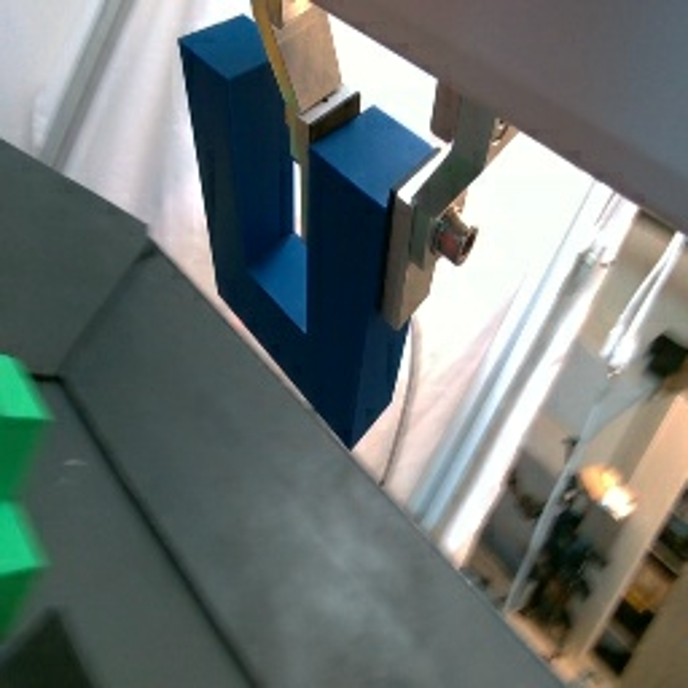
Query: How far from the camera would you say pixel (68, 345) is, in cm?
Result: Approximately 53.6 cm.
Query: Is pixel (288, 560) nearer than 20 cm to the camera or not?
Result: No.
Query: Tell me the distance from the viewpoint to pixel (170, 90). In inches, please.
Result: Roughly 31.8 in.
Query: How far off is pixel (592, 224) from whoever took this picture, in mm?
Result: The depth is 478 mm.
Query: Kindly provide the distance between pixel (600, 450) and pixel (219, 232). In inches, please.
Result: About 162.9 in apart.
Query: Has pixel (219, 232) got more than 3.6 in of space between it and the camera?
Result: Yes.
